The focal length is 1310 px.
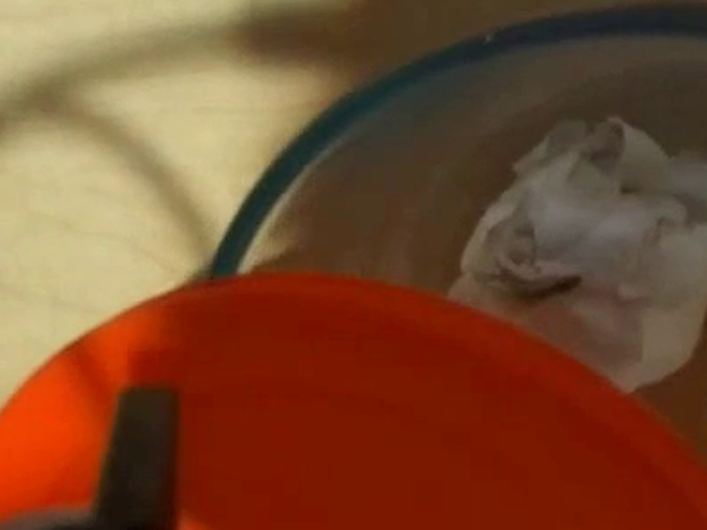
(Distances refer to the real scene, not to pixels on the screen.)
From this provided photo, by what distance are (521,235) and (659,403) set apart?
0.06 metres

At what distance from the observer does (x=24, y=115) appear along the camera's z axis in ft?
0.98

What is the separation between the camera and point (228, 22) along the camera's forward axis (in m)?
0.27

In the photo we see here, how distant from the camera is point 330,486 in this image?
182mm

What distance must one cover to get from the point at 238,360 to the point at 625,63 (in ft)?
0.32

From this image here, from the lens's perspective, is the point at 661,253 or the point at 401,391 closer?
the point at 401,391

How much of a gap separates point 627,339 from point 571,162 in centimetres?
3.2

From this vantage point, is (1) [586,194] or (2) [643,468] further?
(1) [586,194]

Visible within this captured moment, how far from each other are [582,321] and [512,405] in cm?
5.9

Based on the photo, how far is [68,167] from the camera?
29.8 cm

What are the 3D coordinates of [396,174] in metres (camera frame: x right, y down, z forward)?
(0.008, -0.018, 0.266)

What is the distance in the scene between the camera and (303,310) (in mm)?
184

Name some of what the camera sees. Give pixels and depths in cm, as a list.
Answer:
- orange lid (423, 475): 18.0 cm
- crumpled white napkin (607, 231): 22.4 cm

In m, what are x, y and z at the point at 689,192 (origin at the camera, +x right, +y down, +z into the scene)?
(0.058, -0.012, 0.233)

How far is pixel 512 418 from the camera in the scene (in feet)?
0.58

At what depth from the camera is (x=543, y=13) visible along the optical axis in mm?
248

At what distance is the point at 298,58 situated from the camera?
0.27 metres
